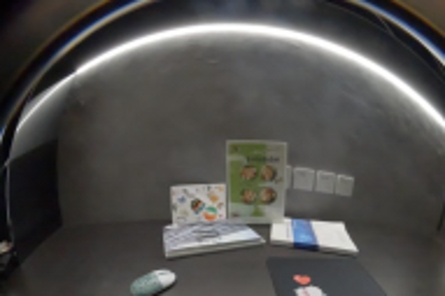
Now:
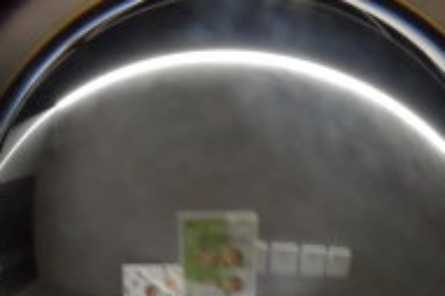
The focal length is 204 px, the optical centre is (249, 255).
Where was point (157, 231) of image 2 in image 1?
[201, 157]
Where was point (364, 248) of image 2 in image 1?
[364, 177]
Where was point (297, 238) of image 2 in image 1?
[313, 165]
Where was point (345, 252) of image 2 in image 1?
[350, 178]
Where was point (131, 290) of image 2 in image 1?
[178, 206]
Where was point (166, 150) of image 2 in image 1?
[208, 94]
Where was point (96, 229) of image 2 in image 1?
[140, 160]
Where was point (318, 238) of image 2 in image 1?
[328, 166]
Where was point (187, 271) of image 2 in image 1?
[231, 185]
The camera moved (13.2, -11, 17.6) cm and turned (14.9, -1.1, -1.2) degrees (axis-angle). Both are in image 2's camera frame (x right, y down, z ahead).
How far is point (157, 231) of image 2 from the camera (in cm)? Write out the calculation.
In image 1: (201, 157)
Lens distortion: too large to triangulate
Depth ≈ 60.2 cm
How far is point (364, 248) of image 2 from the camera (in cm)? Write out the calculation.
In image 1: (364, 177)
Lens distortion: too large to triangulate
Depth ≈ 67.6 cm
